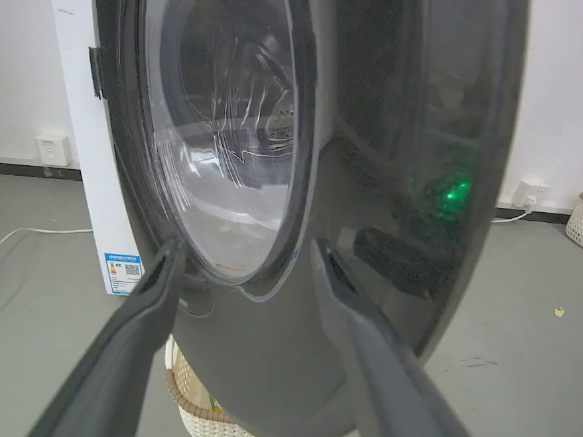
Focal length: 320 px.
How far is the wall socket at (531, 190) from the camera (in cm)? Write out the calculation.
True size ≈ 10.6 cm
Opposite edges: (523, 208), (537, 180)
Size in the image = √((537 − 523)² + (208 − 180)²) = 31 px
Depth = focal length × true size ÷ size in the image = 320 × 10.6 ÷ 31 = 109.4 cm
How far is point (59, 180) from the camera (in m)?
1.153
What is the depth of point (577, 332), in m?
0.752
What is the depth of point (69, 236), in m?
0.892
